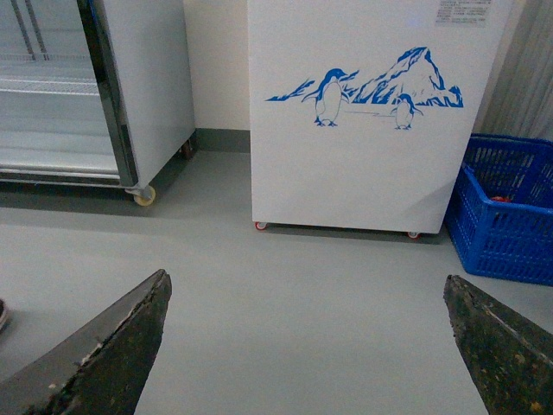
Which sits closer to the camera, the surface at x=543, y=191 or the surface at x=114, y=336, in this frame? The surface at x=114, y=336
what is distance between the surface at x=501, y=350 and the surface at x=254, y=214 842 millimeters
is the camera less than 2000 millimeters away from the surface at x=254, y=214
Return a boolean. True
